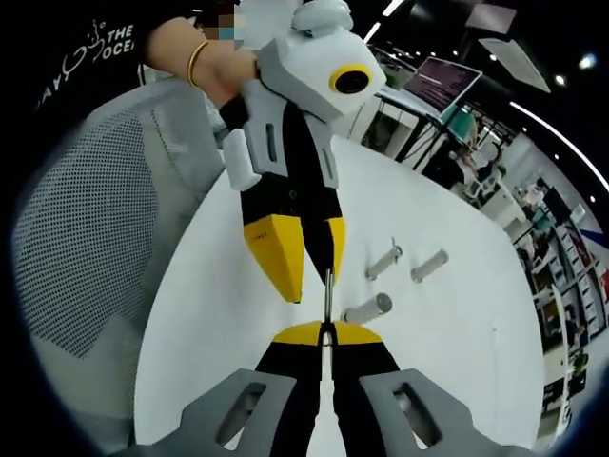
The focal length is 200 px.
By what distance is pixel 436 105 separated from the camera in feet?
1.49

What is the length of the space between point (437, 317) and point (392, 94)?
1.831 feet

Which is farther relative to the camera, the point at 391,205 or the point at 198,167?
the point at 391,205

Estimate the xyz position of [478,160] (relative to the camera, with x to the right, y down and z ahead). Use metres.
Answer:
(1.981, -0.891, 1.770)

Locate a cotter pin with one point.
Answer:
[325, 290]

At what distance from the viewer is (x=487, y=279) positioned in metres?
0.37

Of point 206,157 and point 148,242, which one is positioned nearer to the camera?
point 148,242

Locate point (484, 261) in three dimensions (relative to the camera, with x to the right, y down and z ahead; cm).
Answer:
(46.4, 7.9, 41.0)

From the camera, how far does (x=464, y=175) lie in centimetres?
186.2

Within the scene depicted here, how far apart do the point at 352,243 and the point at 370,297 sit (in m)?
0.08

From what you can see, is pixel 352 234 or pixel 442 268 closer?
pixel 352 234

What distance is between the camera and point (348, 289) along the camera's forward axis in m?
0.23

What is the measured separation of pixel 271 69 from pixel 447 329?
370 millimetres

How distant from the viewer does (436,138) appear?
4.698 ft

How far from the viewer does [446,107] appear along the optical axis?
416 millimetres

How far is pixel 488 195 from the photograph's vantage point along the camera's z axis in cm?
245.8

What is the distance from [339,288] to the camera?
0.23 metres
